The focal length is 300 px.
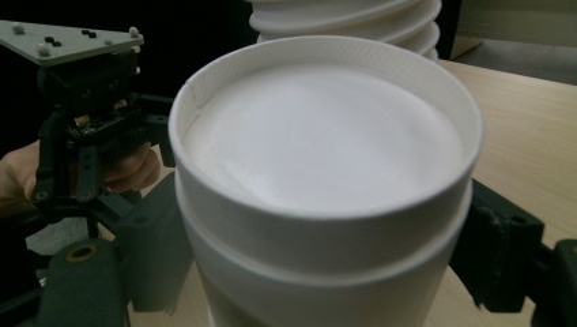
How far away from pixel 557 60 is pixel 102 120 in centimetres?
214.4

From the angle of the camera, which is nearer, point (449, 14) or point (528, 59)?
point (449, 14)

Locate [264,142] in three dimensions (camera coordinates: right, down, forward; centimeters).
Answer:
(-0.5, -0.5, 6.9)

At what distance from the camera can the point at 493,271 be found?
70 mm

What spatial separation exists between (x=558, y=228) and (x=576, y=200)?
3.9 centimetres

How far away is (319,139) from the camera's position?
0.227 feet

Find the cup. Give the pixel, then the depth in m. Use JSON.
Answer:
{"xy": [323, 184], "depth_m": 0.061}

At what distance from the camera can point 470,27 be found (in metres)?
1.556

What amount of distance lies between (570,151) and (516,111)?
8.6 cm

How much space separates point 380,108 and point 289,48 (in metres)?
0.033

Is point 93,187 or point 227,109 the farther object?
point 93,187

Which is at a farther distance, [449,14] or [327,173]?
[449,14]

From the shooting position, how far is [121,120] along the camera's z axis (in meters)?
0.206

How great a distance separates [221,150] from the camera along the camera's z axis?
6.8 centimetres

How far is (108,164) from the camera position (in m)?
0.205

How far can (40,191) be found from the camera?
161 millimetres

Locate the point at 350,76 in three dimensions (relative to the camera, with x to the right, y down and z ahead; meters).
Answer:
(0.018, -0.025, 0.085)

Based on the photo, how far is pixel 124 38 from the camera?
0.196 m
